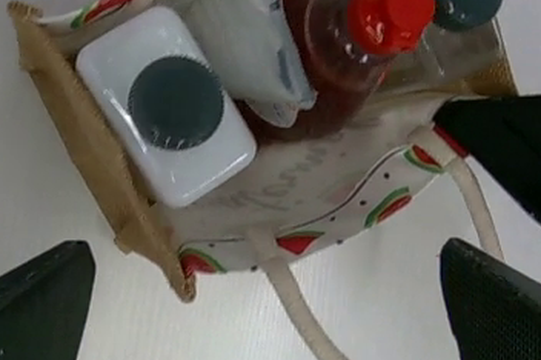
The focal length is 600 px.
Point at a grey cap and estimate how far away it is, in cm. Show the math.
Location: (174, 105)
Edge pixels: (155, 60), (197, 144)
Size in the image = √((197 − 155)² + (144 − 60)²) = 94 px
True size ≈ 3.5 cm
Depth = focal length × true size ÷ size in the image = 600 × 3.5 ÷ 94 = 22.3 cm
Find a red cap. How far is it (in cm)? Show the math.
Location: (388, 16)
Edge pixels: (348, 15), (432, 15)
Size in the image = 432 − 348 = 84 px
True size ≈ 3.2 cm
Depth = focal length × true size ÷ size in the image = 600 × 3.2 ÷ 84 = 22.9 cm
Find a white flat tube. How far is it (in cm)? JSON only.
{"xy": [246, 16], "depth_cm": 23.5}
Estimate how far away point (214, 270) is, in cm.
27.9
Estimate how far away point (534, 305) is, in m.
0.099
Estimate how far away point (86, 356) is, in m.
0.388
